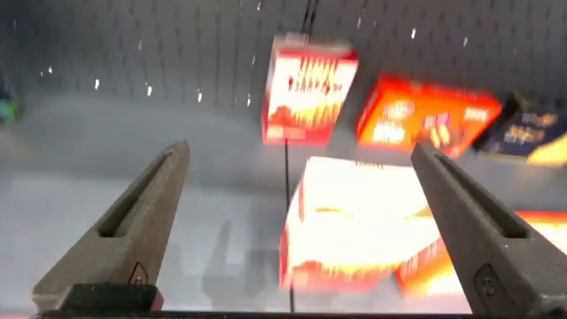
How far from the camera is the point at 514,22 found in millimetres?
398

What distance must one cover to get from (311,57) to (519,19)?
298mm

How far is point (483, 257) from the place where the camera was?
0.262 ft

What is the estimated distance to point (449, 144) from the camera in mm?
496

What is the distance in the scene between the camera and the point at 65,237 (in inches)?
11.86

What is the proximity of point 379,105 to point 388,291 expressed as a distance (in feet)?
0.848

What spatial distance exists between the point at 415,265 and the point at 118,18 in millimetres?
460

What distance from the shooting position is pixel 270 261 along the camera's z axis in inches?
12.61

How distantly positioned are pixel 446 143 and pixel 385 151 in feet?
0.362

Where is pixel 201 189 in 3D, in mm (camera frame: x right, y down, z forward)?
(-105, 39, 372)

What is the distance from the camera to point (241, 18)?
1.236ft

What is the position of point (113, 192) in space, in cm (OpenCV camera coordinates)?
(-20.4, 4.1, 34.7)

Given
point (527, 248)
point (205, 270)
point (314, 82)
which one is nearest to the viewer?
point (527, 248)

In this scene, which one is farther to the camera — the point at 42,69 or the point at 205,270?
the point at 42,69

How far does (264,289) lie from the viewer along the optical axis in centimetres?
29.9

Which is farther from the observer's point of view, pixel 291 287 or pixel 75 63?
pixel 75 63

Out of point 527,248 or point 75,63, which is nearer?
point 527,248

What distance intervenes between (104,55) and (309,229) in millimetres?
382

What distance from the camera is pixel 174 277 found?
0.292m

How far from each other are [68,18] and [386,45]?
42.6 centimetres

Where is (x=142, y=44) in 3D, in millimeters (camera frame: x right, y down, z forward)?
(-194, -158, 397)

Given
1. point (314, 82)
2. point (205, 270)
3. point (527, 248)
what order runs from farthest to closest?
point (314, 82) → point (205, 270) → point (527, 248)

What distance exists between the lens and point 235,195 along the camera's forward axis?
1.226 ft
